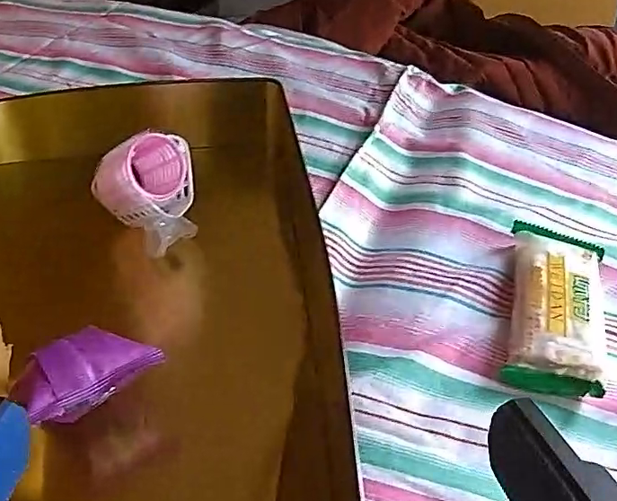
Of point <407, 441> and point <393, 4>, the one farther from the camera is point <393, 4>.
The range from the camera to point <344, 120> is 39.9 centimetres.
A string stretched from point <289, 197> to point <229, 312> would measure 7.7 centimetres.
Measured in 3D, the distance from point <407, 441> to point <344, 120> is 24.9 centimetres.
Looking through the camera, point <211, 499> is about 20.3 centimetres away.
